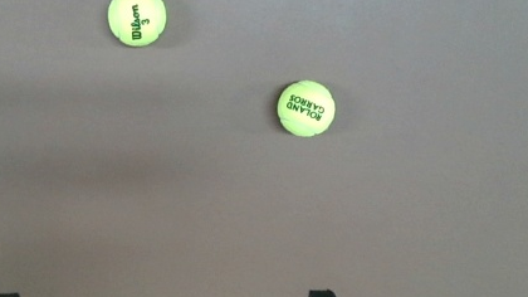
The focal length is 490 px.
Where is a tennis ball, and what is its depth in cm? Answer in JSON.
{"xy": [137, 14], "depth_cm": 54.9}
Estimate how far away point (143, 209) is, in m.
0.66
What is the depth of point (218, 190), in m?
0.66
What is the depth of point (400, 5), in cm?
59.9
